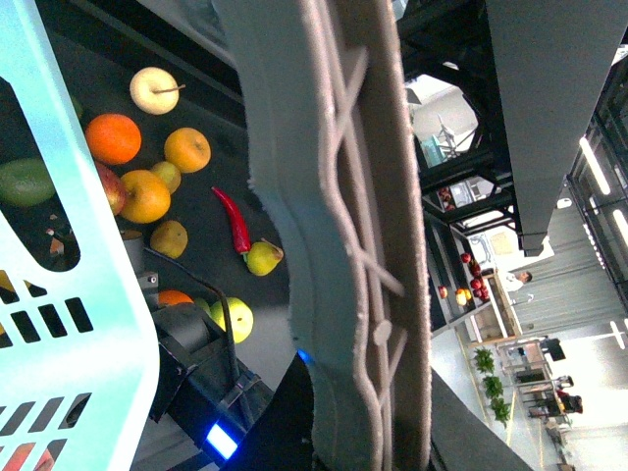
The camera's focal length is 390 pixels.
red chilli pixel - [235, 221]
